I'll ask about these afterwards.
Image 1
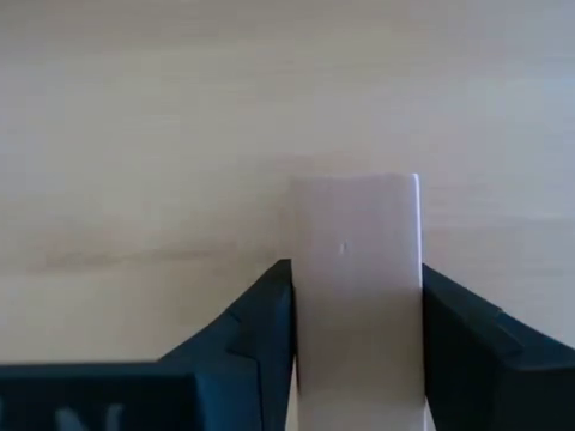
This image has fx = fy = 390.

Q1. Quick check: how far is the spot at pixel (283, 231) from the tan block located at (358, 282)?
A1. approx 1.9 inches

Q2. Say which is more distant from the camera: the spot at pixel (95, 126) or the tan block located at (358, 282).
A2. Farther: the spot at pixel (95, 126)

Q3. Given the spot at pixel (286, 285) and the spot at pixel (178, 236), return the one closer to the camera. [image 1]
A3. Should be the spot at pixel (286, 285).

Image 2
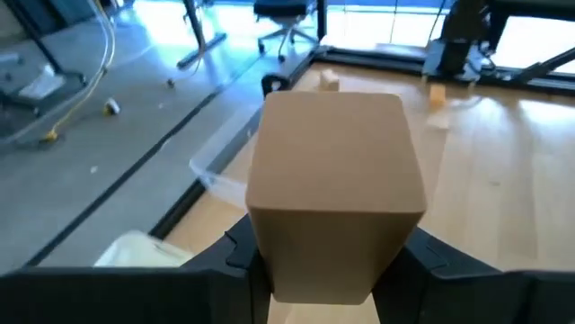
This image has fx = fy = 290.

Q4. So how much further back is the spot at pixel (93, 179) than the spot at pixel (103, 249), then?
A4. The spot at pixel (93, 179) is 15.8 inches farther back.

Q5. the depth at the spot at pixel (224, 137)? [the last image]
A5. Approximately 22.3 inches.

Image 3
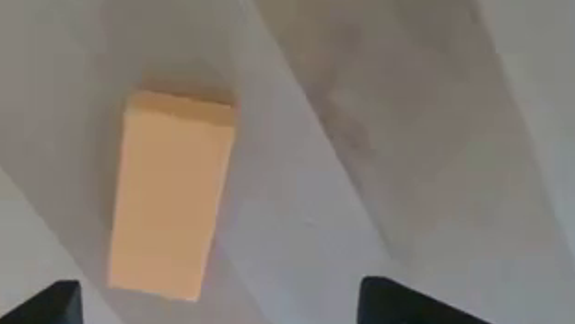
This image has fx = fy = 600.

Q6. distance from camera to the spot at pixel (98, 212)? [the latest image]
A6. That's 7.1 inches.

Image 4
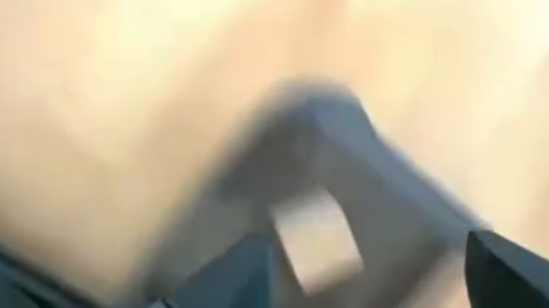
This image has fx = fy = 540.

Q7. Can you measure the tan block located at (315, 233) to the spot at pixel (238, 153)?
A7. The distance is about 2.3 inches.

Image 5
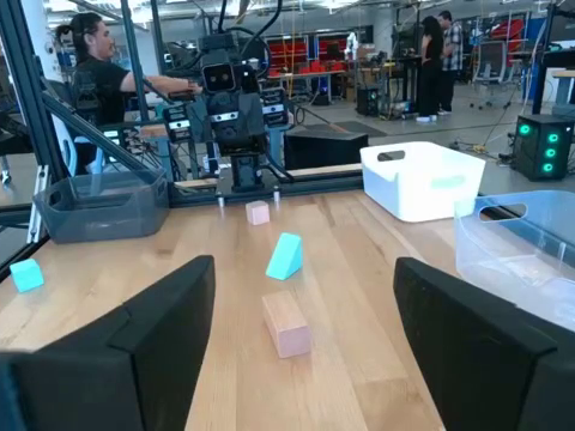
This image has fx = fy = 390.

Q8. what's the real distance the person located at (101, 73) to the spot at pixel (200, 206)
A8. I'd say 62.8 inches.

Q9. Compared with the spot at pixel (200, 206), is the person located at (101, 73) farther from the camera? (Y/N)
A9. Y

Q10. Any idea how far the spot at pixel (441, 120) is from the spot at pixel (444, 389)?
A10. They're about 204.9 inches apart.

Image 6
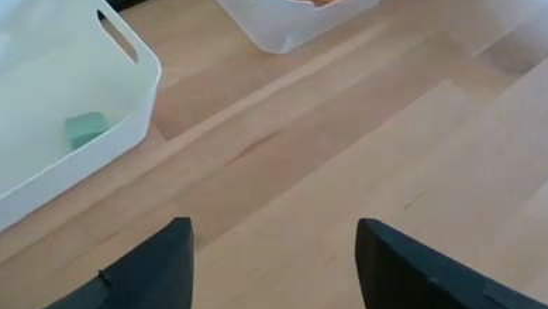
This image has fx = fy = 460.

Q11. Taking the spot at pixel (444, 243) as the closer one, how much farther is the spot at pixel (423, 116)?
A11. The gap is 2.4 inches.

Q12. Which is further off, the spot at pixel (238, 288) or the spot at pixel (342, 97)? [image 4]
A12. The spot at pixel (342, 97) is deeper.

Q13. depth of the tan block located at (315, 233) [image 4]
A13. Its depth is about 10.8 inches.

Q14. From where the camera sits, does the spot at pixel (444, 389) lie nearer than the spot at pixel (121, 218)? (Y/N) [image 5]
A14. Y

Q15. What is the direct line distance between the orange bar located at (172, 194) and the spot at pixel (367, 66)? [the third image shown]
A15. They're about 2.4 inches apart.

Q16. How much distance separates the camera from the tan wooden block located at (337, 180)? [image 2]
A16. It's about 2.0 inches away.

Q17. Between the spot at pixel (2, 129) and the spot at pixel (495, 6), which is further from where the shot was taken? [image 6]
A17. The spot at pixel (495, 6).

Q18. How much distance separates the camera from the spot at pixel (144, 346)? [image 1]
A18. Somewhere near 5.3 inches.

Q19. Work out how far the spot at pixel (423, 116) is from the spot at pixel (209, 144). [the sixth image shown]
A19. The distance is about 8.7 inches.

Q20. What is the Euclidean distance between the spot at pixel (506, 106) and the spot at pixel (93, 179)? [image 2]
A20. Looks like 84.5 inches.

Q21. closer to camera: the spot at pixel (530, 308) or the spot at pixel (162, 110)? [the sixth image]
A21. The spot at pixel (530, 308), I think.

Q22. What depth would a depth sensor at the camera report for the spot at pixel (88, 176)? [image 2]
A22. I'd say 74.4 inches.

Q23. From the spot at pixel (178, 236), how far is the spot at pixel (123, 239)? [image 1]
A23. Somewhere around 0.7 inches.

